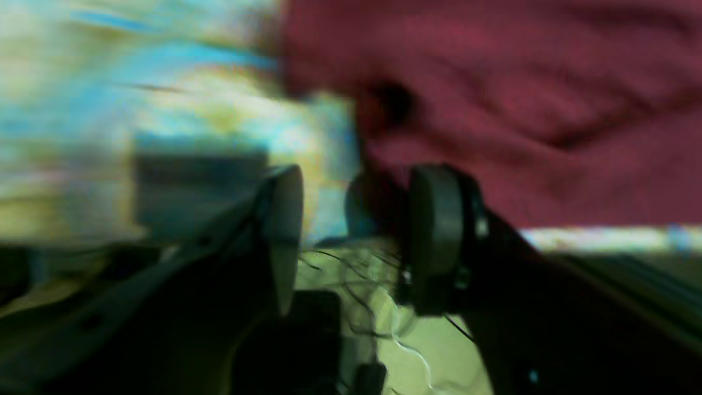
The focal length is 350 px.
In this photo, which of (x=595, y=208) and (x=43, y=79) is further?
(x=595, y=208)

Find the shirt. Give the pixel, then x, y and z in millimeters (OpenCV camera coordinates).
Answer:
[561,89], at (82, -42, 135)

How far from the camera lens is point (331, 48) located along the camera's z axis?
0.12 metres

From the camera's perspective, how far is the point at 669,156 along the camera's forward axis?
0.459ft

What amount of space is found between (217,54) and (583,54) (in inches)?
5.25

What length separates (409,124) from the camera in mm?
129

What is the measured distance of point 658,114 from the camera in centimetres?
13.8

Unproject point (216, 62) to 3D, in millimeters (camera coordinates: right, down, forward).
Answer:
(-43, -43, 117)

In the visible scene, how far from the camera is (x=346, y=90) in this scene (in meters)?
0.12

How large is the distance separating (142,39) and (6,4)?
0.121 feet

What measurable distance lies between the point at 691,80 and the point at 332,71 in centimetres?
14.4

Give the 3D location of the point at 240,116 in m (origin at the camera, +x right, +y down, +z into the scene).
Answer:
(-0.037, -0.027, 0.122)

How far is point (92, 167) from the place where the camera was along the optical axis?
121 millimetres

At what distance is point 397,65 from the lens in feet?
0.41

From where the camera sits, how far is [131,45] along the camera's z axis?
0.11 metres

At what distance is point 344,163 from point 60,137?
0.302ft
